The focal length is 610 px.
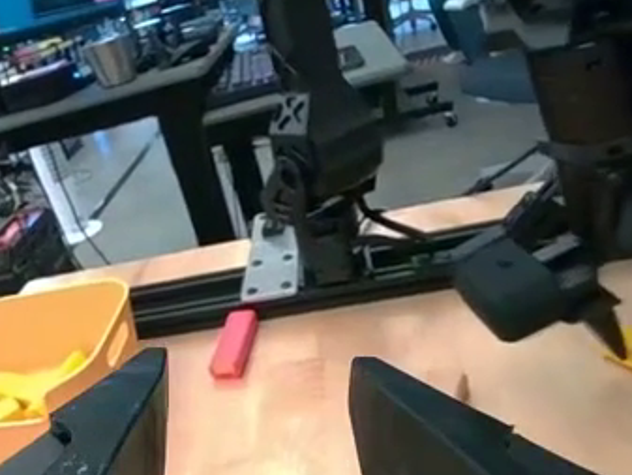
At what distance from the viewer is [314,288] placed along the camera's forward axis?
1.744 feet

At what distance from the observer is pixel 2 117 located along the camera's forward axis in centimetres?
108.5

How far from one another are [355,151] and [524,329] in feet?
0.653

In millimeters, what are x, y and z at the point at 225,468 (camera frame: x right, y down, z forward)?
(-58, 150, 381)

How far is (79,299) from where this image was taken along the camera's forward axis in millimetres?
489

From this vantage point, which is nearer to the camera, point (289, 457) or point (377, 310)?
point (289, 457)

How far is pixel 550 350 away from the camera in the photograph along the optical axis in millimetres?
433

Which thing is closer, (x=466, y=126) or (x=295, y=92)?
(x=295, y=92)

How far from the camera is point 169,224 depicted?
2.975m

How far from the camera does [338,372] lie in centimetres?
45.2

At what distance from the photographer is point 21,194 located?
4.017 metres

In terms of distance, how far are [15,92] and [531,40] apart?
1.031 metres

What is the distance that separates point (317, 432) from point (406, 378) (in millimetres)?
322

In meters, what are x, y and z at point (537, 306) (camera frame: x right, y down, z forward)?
(0.113, 0.037, 0.335)

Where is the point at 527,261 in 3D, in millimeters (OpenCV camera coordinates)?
(112, 14, 350)

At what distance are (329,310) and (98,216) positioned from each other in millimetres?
3040

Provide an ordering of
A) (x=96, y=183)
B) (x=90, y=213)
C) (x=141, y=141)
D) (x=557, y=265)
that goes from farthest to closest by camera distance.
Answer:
1. (x=141, y=141)
2. (x=96, y=183)
3. (x=90, y=213)
4. (x=557, y=265)

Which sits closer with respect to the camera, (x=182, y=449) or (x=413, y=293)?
(x=182, y=449)

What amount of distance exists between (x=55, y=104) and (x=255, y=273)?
70.2 cm

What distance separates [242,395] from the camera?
17.59 inches

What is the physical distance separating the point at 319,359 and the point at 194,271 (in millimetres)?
232

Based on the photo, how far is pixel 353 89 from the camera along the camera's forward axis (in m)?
0.480

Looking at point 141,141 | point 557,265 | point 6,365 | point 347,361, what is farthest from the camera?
point 141,141
